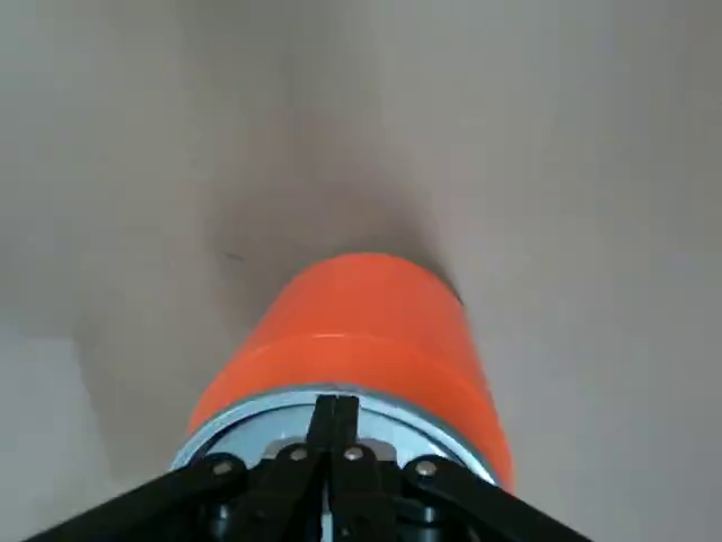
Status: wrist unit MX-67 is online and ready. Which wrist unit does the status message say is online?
MX-67
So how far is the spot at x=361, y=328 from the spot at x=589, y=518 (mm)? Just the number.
373
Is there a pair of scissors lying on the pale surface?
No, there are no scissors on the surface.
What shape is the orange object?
It is roughly cylindrical, with a round rim.
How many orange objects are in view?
Just one.
